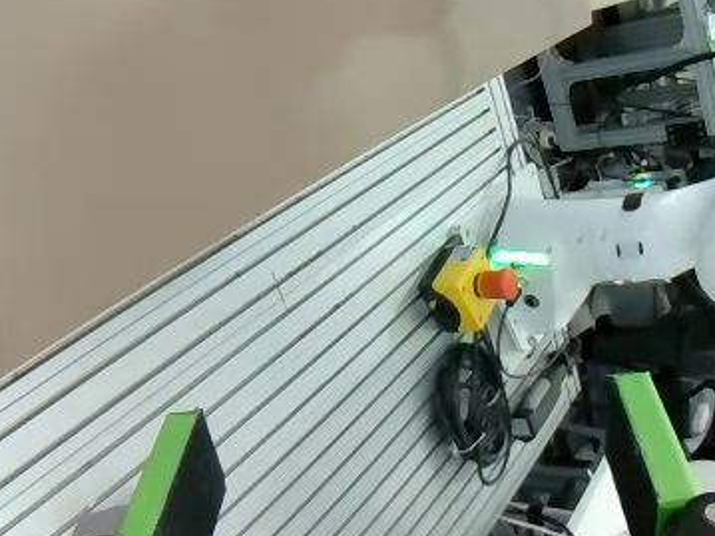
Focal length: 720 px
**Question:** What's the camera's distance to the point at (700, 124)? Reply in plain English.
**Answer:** Close to 2.398 meters.

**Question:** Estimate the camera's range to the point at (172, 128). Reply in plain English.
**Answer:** About 0.431 meters from the camera.

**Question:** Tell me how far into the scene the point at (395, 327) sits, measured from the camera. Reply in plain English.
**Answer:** That's 0.827 meters.

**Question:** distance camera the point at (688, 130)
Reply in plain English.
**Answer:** Somewhere near 2.451 meters.

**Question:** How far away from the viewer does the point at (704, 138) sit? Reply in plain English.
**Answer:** 2.432 meters, roughly.

